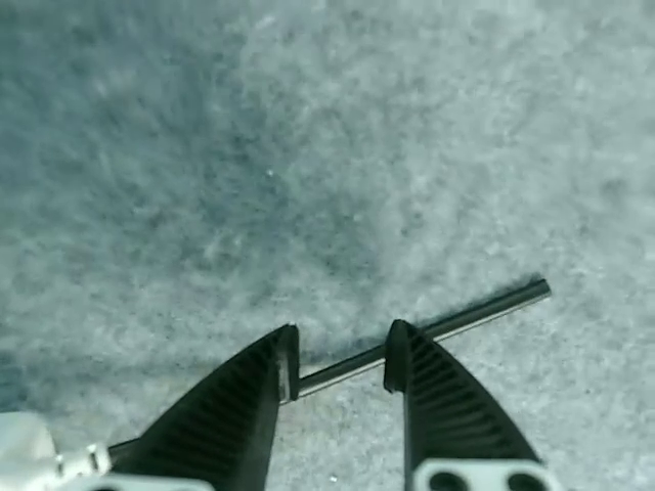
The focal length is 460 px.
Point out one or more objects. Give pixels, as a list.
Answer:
- thin black cord [449, 323]

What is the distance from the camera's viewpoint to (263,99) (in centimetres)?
11.6

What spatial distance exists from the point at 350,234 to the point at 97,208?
0.218 feet

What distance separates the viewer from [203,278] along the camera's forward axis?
12.8 cm

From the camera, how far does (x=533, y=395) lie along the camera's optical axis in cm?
15.0

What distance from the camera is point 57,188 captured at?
0.118 m

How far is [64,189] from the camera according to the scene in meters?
0.118

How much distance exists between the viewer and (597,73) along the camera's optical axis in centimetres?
12.3

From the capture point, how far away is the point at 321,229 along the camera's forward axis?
127 millimetres

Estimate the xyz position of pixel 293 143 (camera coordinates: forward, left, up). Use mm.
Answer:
(120, 12, 27)

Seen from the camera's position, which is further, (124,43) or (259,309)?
(259,309)

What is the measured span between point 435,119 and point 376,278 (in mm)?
47

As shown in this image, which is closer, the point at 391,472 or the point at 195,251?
the point at 195,251

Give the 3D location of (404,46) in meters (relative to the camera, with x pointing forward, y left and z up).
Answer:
(0.116, -0.016, 0.050)

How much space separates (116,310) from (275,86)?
2.96 inches

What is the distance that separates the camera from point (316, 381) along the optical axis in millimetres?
141

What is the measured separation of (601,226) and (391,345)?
72 millimetres

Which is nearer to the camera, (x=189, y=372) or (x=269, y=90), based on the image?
(x=269, y=90)
